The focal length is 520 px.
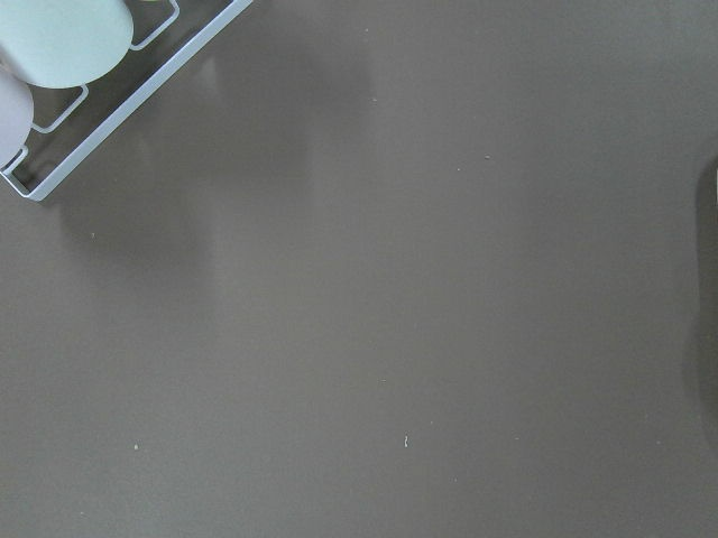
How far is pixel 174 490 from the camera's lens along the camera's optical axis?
1.183 ft

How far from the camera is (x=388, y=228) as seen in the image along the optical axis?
1.211 ft

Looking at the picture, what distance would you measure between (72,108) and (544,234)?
0.349 metres

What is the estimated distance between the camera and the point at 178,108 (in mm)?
378

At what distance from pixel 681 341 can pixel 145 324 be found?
14.74 inches

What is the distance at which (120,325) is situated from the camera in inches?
14.50

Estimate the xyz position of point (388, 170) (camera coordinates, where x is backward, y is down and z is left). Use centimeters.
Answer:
(-37.2, -7.2, -2.1)

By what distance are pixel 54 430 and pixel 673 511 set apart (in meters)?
0.431

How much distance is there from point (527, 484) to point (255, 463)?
0.188m

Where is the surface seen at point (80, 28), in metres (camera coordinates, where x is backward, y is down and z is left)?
(-0.275, -0.129, 0.148)

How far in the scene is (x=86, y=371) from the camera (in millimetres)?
367

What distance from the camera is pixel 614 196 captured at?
0.368 m

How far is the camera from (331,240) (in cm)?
36.9

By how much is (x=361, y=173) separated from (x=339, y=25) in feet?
0.363

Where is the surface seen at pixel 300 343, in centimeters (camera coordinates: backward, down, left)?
(-36.5, 5.0, 4.2)

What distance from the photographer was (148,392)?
36.5 centimetres

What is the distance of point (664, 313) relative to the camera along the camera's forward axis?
1.188 ft

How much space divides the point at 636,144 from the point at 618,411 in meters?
0.189
